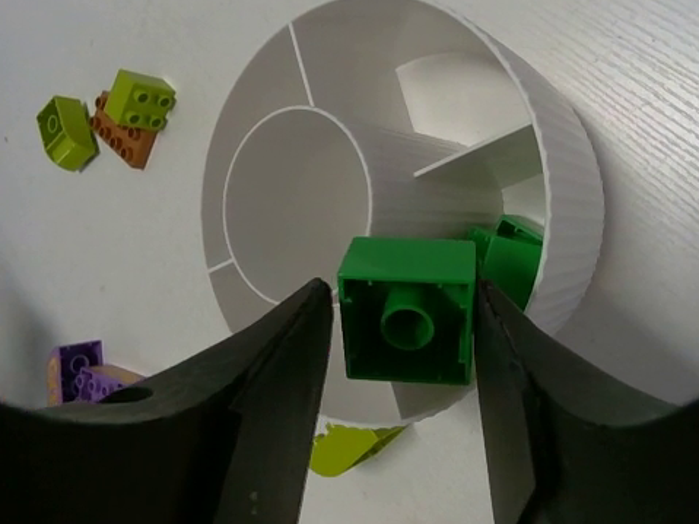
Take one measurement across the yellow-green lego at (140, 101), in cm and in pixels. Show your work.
Real size ~ 3.4 cm
Edges: (135, 125), (146, 75)
Size in pixels = sqrt((146 - 135)**2 + (125 - 75)**2) = 51 px
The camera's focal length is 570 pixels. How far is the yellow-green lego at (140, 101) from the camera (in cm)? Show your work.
Distance = focal length * real size / size in pixels = 570 * 3.4 / 51 = 38.0 cm
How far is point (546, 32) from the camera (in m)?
0.257
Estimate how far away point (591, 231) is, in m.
0.200
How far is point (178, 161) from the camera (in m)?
0.389
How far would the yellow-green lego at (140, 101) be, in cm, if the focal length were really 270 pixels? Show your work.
Distance = focal length * real size / size in pixels = 270 * 3.4 / 51 = 18.0 cm
